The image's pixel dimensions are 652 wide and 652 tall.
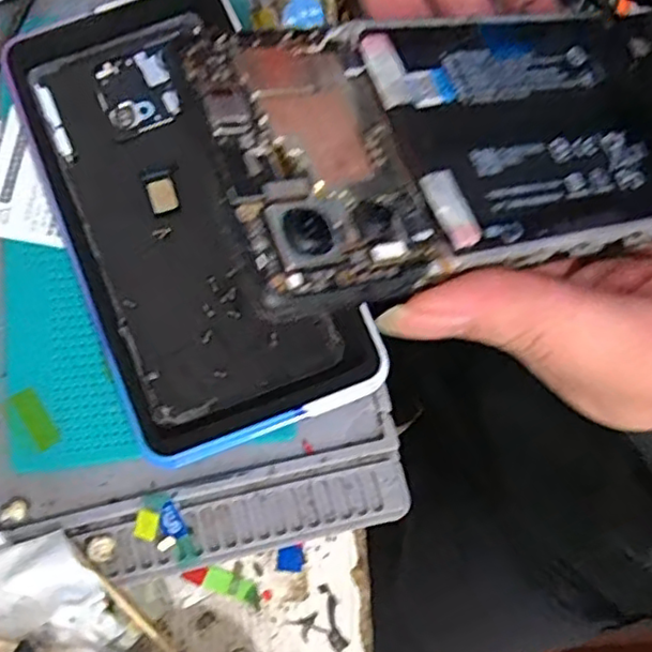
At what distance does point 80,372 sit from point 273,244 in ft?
0.438

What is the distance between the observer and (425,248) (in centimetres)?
16.6

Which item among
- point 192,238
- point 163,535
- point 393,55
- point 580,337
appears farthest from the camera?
point 192,238

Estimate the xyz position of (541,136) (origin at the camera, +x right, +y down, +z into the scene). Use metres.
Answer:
(0.055, -0.048, 0.195)

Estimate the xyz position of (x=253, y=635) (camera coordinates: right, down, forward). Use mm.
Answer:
(-28, 118, 231)

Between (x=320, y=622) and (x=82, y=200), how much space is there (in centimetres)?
18.9

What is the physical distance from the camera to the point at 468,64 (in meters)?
0.195

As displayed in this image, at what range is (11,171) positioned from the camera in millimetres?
271

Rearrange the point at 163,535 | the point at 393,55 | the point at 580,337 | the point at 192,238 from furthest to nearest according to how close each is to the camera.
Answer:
the point at 192,238
the point at 163,535
the point at 393,55
the point at 580,337

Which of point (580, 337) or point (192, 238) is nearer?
point (580, 337)

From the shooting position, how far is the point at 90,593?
211mm

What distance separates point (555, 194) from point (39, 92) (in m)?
0.205

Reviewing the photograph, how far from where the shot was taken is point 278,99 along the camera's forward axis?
16.9 centimetres

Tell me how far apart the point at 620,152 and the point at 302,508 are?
0.498 ft

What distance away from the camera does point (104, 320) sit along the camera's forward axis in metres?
0.243

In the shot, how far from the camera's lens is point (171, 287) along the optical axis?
253 millimetres

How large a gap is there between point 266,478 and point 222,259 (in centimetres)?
8.6

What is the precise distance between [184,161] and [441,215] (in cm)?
13.6

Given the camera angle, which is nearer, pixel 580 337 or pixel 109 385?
pixel 580 337

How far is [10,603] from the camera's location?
20.9cm

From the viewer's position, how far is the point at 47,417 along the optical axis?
0.239m

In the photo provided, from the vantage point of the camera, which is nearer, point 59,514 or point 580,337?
point 580,337

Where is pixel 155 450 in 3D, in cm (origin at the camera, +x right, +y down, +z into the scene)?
(-6.2, 4.5, 22.6)
